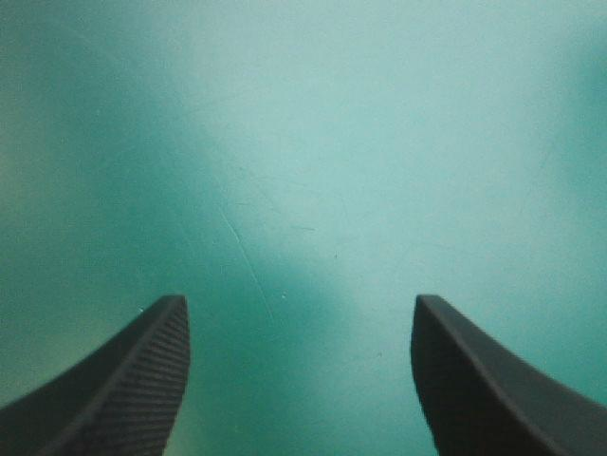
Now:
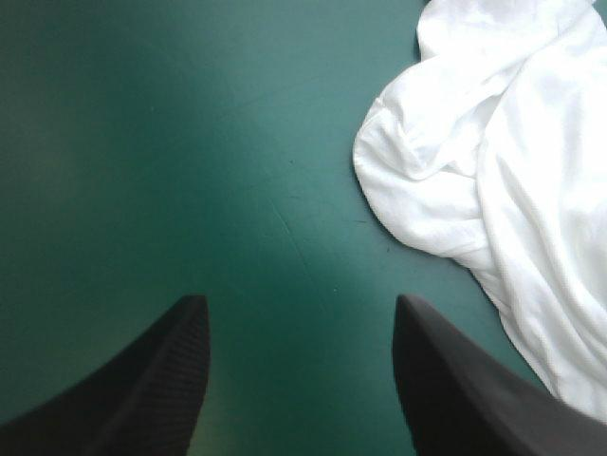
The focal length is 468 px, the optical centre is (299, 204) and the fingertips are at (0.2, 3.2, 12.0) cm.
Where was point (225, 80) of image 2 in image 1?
[174, 85]
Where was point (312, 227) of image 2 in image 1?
[261, 234]
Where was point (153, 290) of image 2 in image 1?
[96, 299]
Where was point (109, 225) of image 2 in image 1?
[49, 233]
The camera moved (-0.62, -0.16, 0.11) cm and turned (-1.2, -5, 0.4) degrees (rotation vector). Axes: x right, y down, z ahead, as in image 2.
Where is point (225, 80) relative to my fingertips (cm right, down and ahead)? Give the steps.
In image 1: (174, 85)
Lens distortion: small, but the point shifts too little to triangulate reliably
Depth ≈ 31.1 cm
Right of the camera = (x − centre x) × depth / focal length = (225 − 299) × 31.1 / 468 = -4.9 cm
Down from the camera = (y − centre y) × depth / focal length = (80 − 204) × 31.1 / 468 = -8.2 cm
Offset = (right, down, depth) − fingertips = (-4.9, -8.2, 31.1) − (0.2, 3.2, 12.0) = (-5.1, -11.4, 19.1) cm
Would closing now pinch that exact spot? no
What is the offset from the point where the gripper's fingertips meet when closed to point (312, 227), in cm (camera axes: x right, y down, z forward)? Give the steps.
In image 1: (261, 234)
Lens distortion: small
With the camera's turn undone = (261, 234) rotated by (1.2, 5, -0.4) degrees = (302, 224)
Parallax in x = 302 − 312 = -10 px
Pixels from centre = 302 − 299 = 3 px
Depth = (focal length × move right − pixels from centre × move ahead) / parallax = (468 × (-0.62) − 3 × 0.11) / (-10) = (-290.16 − 0.33) / (-10) = -290.49 / (-10) = 29.0 cm
Right of the camera = (x − centre x) × depth / focal length = (312 − 299) × 29.0 / 468 = 0.8 cm
Down from the camera = (y − centre y) × depth / focal length = (227 − 204) × 29.0 / 468 = 1.4 cm
Offset = (right, down, depth) − fingertips = (0.8, 1.4, 29.0) − (0.2, 3.2, 12.0) = (0.6, -1.8, 17.0) cm
Would closing now pinch that exact spot? no
